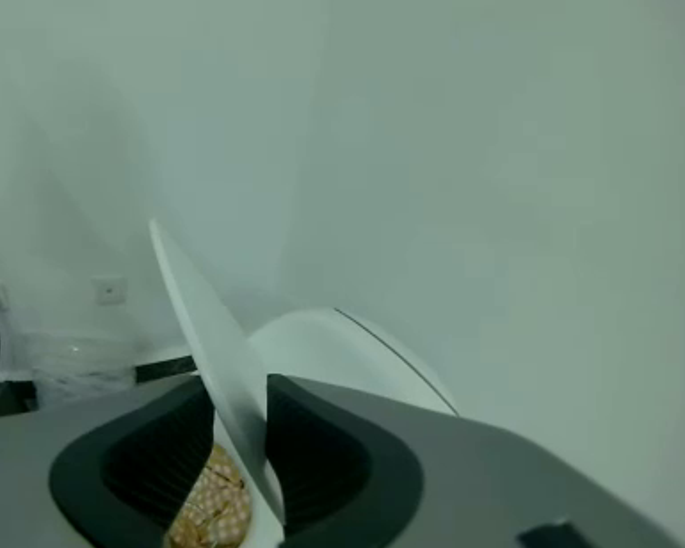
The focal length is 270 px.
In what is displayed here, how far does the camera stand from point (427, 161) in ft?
1.779

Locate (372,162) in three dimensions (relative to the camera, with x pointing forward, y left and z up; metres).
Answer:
(0.629, -0.081, 0.261)

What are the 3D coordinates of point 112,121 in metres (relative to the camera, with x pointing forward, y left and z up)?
(0.368, 0.456, 0.323)

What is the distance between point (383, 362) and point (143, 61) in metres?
0.705

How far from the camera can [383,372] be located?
1.102ft

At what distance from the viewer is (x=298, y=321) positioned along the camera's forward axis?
1.354ft

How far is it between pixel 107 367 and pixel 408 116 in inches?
40.70

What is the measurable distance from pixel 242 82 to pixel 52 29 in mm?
449

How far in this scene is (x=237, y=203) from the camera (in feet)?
2.267

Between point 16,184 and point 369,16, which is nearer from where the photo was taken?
point 16,184

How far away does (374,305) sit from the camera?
0.680 meters

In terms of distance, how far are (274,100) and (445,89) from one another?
0.422 metres

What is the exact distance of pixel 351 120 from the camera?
2.121 feet

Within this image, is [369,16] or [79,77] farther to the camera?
[369,16]

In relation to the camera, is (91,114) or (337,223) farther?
(337,223)

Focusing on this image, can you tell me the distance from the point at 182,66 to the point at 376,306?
0.722 metres

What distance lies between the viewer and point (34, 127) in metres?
0.249

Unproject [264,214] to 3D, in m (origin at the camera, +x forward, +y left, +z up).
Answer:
(0.773, 0.229, 0.180)

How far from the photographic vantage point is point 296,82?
0.639 metres

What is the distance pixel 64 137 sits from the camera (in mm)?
307

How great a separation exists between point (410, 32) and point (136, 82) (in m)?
0.614
